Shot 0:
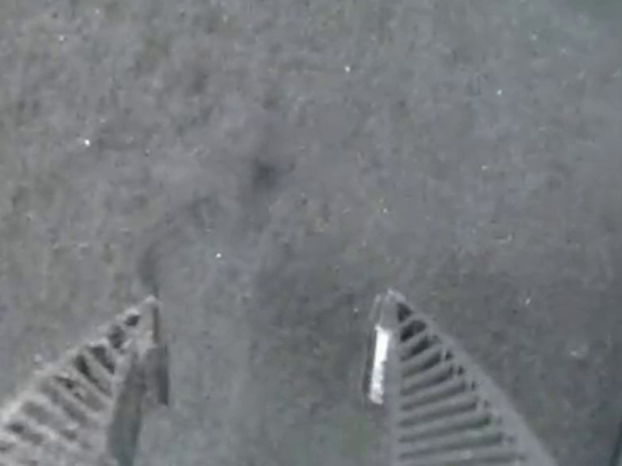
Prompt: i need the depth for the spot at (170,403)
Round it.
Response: 15cm.

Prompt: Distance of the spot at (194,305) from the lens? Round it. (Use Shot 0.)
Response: 15cm.

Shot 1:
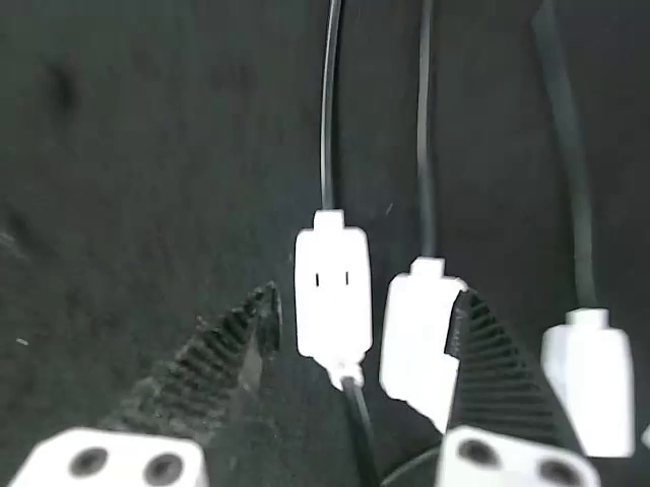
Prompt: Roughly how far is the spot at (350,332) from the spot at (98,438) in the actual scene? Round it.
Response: 12cm.

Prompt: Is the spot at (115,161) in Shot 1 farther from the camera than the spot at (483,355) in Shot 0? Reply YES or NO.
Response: YES.

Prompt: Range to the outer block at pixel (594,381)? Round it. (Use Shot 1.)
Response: 18cm.

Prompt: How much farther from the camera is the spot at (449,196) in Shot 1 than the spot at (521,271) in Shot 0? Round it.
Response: 5cm.

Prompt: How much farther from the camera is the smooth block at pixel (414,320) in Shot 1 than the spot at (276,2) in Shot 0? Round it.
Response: 3cm.

